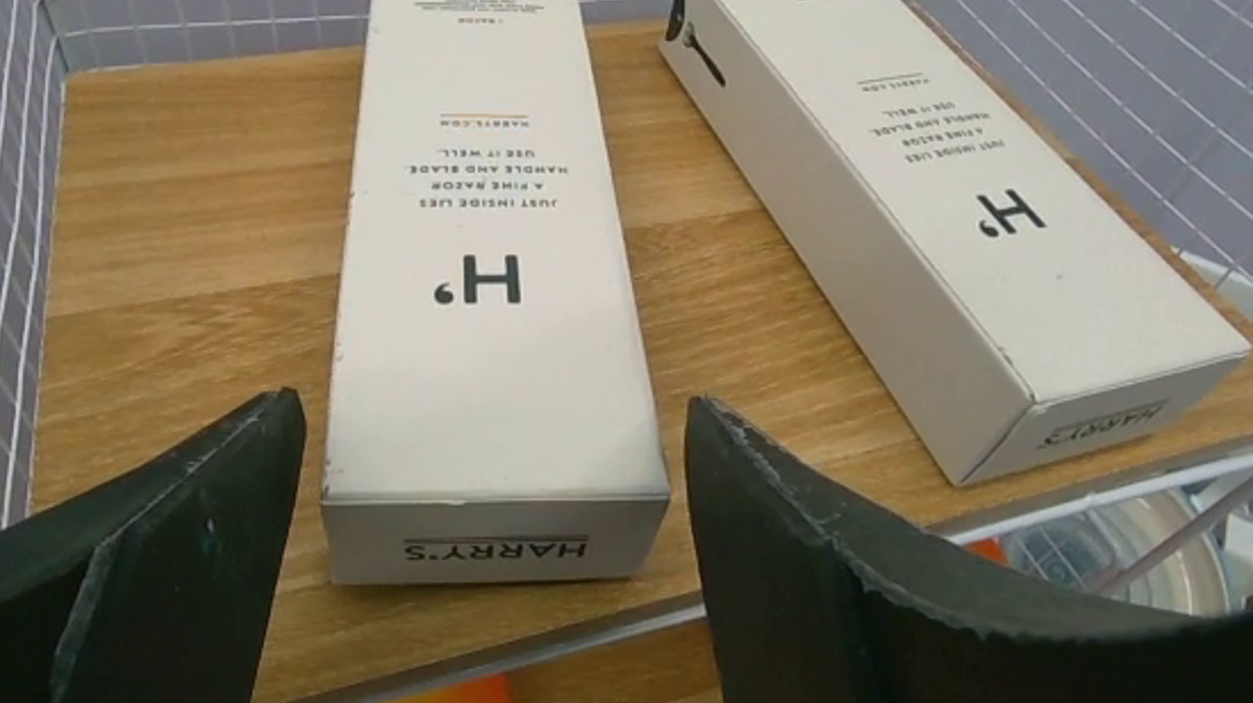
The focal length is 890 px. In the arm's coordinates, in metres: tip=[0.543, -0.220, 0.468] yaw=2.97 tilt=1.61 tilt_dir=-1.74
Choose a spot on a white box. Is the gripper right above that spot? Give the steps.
White box: at (492, 412)
Spot straight below the gripper: (491, 417)
Error right in the picture ≈ 0.000 m
Error up in the picture ≈ -0.001 m
Picture right, in the arm's axes = (cos(yaw), sin(yaw)) = (cos(2.97), sin(2.97)) = (-0.985, 0.171)
Picture up, in the arm's axes = (-sin(yaw), cos(yaw)) = (-0.171, -0.985)
Move = error right × picture right + error up × picture up = 0.000 × (-0.985, 0.171) + (-0.001) × (-0.171, -0.985) = (0.000, 0.001) m
Goal = tip + move = (0.543, -0.220) + (0.000, 0.001) = (0.543, -0.219) m
Length of the move = √(0.000² + 0.001²) = 0.001 m
Lined up (within 0.02 m)? 0.001 < 0.02, so yes
